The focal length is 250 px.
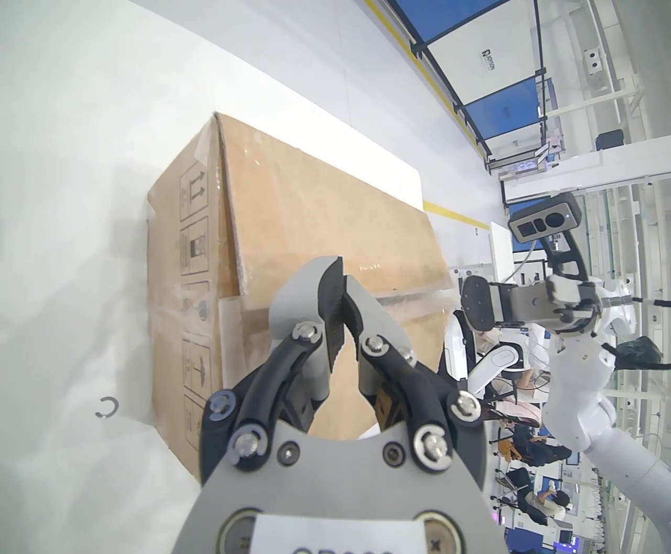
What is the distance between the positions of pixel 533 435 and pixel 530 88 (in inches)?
194.64

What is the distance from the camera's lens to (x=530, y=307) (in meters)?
0.251

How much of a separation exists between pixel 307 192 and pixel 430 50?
346.8 cm

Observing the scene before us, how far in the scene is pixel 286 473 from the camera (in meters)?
0.055

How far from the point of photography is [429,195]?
8.528 ft

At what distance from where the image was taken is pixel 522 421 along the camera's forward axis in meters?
2.240

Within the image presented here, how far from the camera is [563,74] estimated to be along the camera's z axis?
3652 millimetres

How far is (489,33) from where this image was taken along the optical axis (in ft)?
7.558

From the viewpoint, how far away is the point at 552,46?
3.387 metres

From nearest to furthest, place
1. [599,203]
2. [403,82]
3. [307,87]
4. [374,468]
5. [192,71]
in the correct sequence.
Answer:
[374,468] < [192,71] < [307,87] < [403,82] < [599,203]

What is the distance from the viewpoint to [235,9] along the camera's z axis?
3.341 feet

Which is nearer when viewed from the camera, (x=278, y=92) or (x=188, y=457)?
(x=188, y=457)

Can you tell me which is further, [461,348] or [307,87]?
[461,348]

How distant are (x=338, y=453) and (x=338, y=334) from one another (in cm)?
6.4

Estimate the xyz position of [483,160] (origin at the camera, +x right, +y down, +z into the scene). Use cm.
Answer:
(264.3, -218.9, 460.2)

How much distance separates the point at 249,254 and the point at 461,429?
0.410 ft

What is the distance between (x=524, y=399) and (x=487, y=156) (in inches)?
181.46

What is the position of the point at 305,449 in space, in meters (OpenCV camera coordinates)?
(-0.009, 0.042, 0.059)

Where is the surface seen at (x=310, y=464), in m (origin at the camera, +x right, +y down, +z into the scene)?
(-0.007, 0.043, 0.056)

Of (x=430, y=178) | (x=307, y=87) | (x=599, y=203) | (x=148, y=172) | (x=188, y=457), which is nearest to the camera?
(x=188, y=457)

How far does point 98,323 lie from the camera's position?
21.0cm

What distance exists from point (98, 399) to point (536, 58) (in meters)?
4.347

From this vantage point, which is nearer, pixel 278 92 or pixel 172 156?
pixel 172 156
